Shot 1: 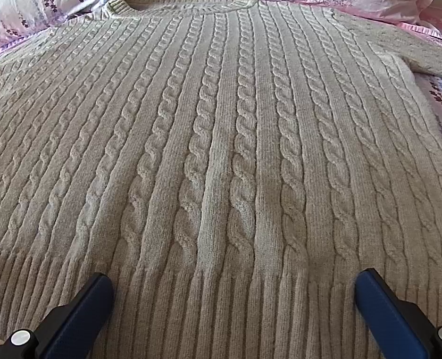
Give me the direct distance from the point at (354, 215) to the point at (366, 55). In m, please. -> About 0.194 metres.
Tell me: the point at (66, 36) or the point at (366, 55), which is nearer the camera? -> The point at (366, 55).
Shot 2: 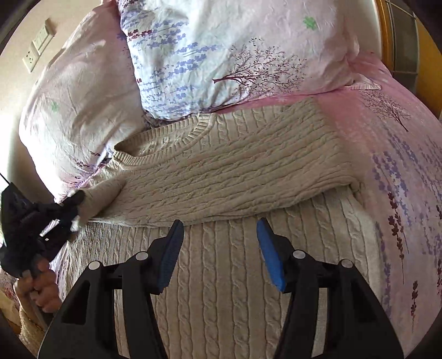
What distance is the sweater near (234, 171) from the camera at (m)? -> About 0.187 metres.
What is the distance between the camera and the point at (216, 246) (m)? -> About 0.146 metres.
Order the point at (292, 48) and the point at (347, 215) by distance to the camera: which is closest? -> The point at (347, 215).
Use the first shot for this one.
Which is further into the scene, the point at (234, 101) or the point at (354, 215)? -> The point at (234, 101).
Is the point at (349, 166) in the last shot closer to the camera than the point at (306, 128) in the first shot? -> Yes.
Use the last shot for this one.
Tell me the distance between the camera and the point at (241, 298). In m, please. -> About 0.110 metres.
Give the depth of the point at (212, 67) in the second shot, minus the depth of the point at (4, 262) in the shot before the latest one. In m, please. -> 0.089 metres.
